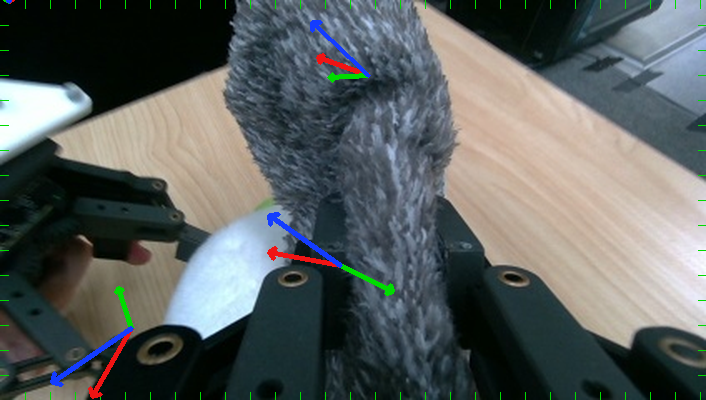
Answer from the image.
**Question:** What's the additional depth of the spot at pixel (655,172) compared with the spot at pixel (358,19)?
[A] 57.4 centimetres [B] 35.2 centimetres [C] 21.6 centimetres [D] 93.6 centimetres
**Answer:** C

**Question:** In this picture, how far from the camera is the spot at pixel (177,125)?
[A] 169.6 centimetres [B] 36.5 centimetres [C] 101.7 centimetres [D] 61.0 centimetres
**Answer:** B

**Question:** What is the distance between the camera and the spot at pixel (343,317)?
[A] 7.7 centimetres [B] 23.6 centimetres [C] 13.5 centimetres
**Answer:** A

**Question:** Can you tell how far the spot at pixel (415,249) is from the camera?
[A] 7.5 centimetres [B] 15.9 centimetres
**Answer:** A

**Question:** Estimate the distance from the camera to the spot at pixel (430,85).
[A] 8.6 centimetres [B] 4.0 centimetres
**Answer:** A

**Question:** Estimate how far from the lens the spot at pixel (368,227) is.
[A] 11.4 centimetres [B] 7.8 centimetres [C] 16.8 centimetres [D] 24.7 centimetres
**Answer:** B

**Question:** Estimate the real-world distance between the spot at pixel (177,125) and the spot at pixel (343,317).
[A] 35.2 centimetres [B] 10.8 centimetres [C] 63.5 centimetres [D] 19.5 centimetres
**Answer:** A

